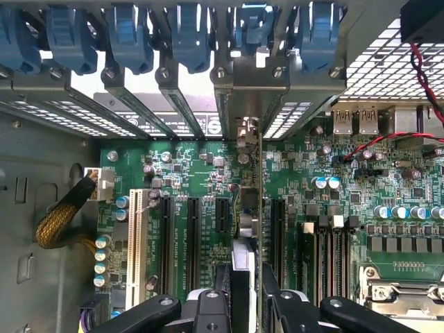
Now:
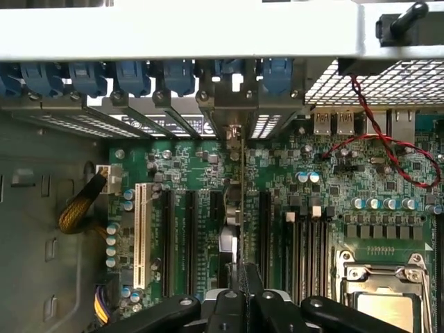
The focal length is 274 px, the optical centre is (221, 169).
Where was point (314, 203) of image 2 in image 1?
[334, 212]
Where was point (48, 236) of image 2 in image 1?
[23, 251]
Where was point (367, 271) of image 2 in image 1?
[395, 290]
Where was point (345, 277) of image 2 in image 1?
[369, 297]
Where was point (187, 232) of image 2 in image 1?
[189, 246]
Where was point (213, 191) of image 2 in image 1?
[219, 198]
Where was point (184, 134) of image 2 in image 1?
[187, 133]
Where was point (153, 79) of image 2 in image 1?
[157, 53]
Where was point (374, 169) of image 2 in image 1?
[399, 174]
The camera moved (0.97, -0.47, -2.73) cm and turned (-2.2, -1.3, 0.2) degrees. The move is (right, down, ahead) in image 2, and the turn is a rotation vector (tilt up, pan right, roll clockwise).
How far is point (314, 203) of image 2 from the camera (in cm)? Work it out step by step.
In image 1: (334, 212)
Lens distortion: small
Without the rotation = (334, 212) rotated by (2.2, 1.3, -0.2) degrees = (341, 201)
Disparity in x = 341 − 314 = 27 px
Pixels from centre = 341 − 221 = 120 px
Depth = (focal length × move right − pixels from centre × move ahead) / disparity = (274 × 0.97 − 120 × (-2.73)) / 27 = (265.78 − (-327.6)) / 27 = 593.38 / 27 = 22.0 cm
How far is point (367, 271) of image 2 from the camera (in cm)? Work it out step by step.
In image 1: (395, 290)
Lens distortion: small
Without the rotation = (395, 290) rotated by (2.2, 1.3, -0.2) degrees = (401, 279)
Disparity in x = 401 − 367 = 34 px
Pixels from centre = 401 − 221 = 180 px
Depth = (focal length × move right − pixels from centre × move ahead) / disparity = (274 × 0.97 − 180 × (-2.73)) / 34 = (265.78 − (-491.4)) / 34 = 757.18 / 34 = 22.3 cm
